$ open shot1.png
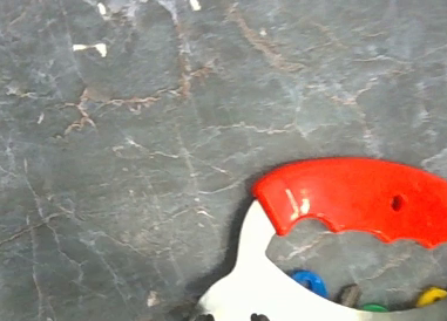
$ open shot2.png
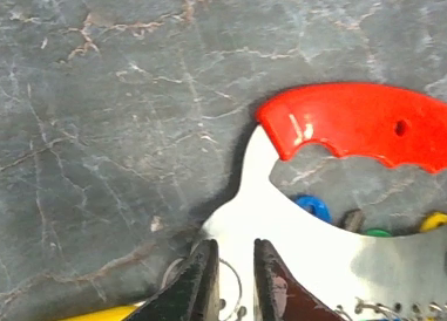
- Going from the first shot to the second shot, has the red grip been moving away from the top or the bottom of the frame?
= the bottom
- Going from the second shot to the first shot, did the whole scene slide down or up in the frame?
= down
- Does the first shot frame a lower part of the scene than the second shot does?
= no
